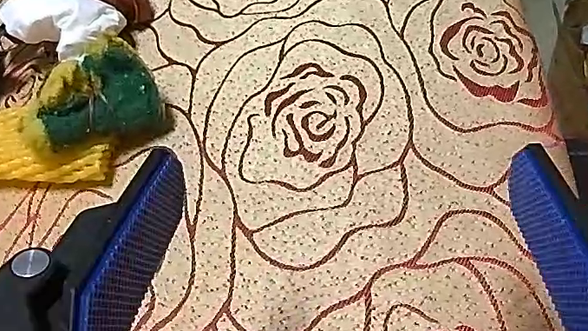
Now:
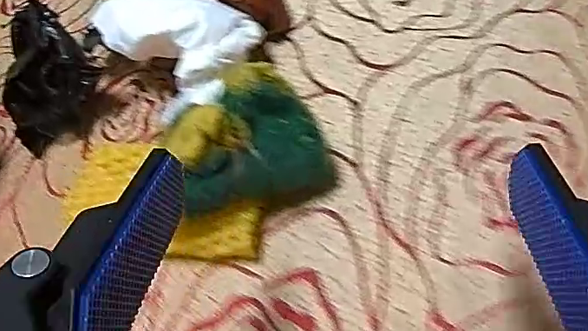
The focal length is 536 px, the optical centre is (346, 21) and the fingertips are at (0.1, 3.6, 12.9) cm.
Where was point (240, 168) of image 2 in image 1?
[93, 109]
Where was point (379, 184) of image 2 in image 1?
[204, 127]
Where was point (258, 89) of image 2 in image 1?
[108, 53]
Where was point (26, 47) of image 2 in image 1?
out of view
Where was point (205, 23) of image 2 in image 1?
[77, 10]
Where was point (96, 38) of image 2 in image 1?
[2, 31]
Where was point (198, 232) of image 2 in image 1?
[62, 161]
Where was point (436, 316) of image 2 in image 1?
[236, 221]
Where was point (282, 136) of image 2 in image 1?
[125, 87]
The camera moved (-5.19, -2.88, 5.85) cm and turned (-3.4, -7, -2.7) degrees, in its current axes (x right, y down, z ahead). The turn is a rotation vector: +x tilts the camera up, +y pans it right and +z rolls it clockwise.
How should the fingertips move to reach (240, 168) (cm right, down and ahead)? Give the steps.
Match in image 1: (93, 109)
Lens distortion: significant, but it mostly cancels in the depth
Without the rotation = (93, 109) rotated by (3.4, 7, 2.7) degrees = (168, 63)
Shift in y = 63 − 168 = -105 px
Pixels from centre = 63 − 21 = 42 px
Depth = (focal length × move down − pixels from centre × move ahead) ÷ shift = (536 × (-2.88) − 42 × 5.85) ÷ (-105) = (-1543.68 − 245.7) ÷ (-105) = -1789.38 ÷ (-105) = 17.0 cm
Right of the camera ≈ -3.5 cm
Down from the camera ≈ 4.9 cm
From the fingertips = (right, down, depth) − fingertips = (-3.5, 4.9, 17.0) − (0.1, 3.6, 12.9) = (-3.6, 1.3, 4.1) cm
Between the fingers? no
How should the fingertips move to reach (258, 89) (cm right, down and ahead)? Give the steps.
Match in image 1: (108, 53)
Lens distortion: significant, but it mostly cancels in the depth
Without the rotation = (108, 53) rotated by (3.4, 7, 2.7) degrees = (182, 11)
Shift in y = 11 − 89 = -78 px
Pixels from centre = 11 − 21 = -10 px
Depth = (focal length × move down − pixels from centre × move ahead) ÷ shift = (536 × (-2.88) − (-10) × 5.85) ÷ (-78) = (-1543.68 − (-58.5)) ÷ (-78) = -1485.18 ÷ (-78) = 19.0 cm
Right of the camera = (x − centre x) × depth ÷ focal length = (258 − 346) × 19.0 ÷ 536 = -3.1 cm
Down from the camera = (y − centre y) × depth ÷ focal length = (89 − 21) × 19.0 ÷ 536 = 2.4 cm
From the fingertips = (right, down, depth) − fingertips = (-3.1, 2.4, 19.0) − (0.1, 3.6, 12.9) = (-3.2, -1.2, 6.1) cm
Between the fingers? no
